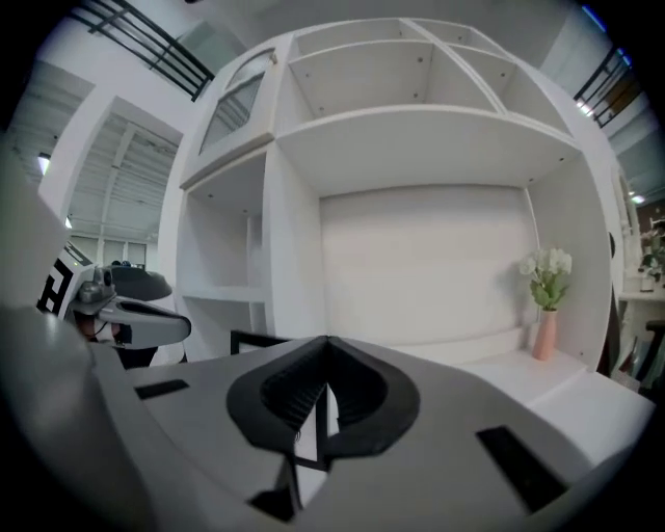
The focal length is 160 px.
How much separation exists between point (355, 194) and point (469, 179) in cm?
33.2

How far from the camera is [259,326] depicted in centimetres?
48.5

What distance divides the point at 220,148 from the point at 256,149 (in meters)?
0.099

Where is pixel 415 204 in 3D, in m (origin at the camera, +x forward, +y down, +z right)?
(0.391, -0.161, 0.232)

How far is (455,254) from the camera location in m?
0.358

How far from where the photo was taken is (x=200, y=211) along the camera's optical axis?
33.3 cm

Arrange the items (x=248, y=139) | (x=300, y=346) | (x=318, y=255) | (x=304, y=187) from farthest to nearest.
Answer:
(x=318, y=255) > (x=304, y=187) > (x=248, y=139) > (x=300, y=346)

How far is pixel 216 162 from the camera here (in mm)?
249

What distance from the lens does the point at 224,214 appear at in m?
0.412

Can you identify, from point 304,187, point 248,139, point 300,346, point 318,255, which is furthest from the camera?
point 318,255

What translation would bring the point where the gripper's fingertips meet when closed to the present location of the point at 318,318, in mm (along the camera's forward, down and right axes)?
(271, 87, -25)

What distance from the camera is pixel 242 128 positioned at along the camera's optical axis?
0.229 m

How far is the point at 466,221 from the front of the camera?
1.150 feet

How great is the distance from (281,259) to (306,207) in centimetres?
16.4

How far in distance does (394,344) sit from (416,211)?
1.214 feet

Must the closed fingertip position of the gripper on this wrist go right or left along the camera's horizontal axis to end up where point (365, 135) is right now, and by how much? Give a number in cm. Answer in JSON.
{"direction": "right", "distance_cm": 6.4}

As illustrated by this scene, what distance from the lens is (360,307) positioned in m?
0.419

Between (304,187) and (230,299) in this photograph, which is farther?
(304,187)

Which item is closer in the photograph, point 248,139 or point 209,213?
point 248,139

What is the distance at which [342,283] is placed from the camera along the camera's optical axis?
17.16 inches

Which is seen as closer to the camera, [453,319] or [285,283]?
[285,283]

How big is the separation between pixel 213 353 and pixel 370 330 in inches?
17.39

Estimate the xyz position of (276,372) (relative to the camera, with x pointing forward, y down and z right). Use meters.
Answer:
(0.062, 0.051, -0.025)

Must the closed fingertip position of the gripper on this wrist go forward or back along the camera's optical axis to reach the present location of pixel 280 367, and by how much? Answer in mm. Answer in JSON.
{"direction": "back", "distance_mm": 40}

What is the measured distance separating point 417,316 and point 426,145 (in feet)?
1.301

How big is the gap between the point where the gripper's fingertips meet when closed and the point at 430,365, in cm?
7.2

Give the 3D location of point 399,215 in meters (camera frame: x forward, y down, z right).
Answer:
(0.402, -0.128, 0.187)
